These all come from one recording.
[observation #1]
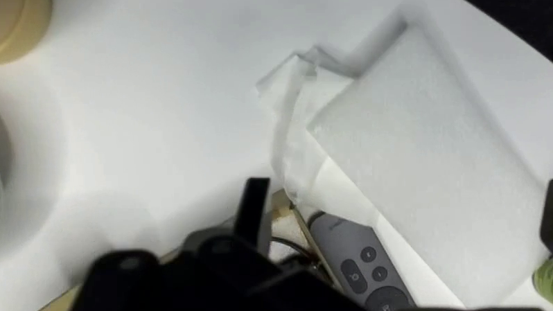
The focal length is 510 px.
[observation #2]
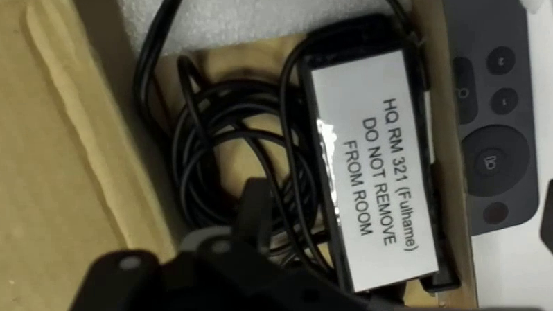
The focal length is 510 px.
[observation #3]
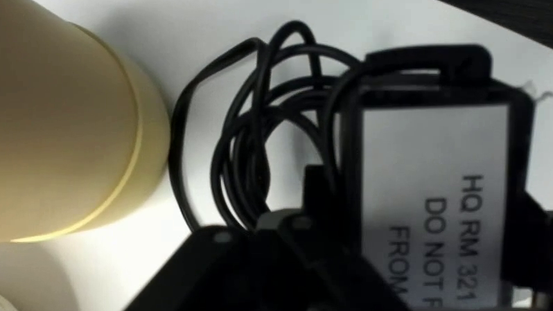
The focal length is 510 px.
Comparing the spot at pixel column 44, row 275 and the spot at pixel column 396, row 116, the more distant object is the spot at pixel column 44, row 275.
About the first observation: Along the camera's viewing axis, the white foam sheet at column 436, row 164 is 39.9 cm out.
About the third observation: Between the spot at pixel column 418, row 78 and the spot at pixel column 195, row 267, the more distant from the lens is the spot at pixel column 418, row 78.
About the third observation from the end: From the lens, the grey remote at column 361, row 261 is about 40.8 cm away.
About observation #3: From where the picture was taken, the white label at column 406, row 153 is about 13.2 cm away.
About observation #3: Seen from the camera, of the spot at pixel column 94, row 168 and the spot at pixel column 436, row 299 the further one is the spot at pixel column 94, row 168.
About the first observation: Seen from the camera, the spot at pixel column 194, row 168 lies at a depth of 39.4 cm.
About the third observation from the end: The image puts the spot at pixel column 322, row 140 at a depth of 38.4 cm.
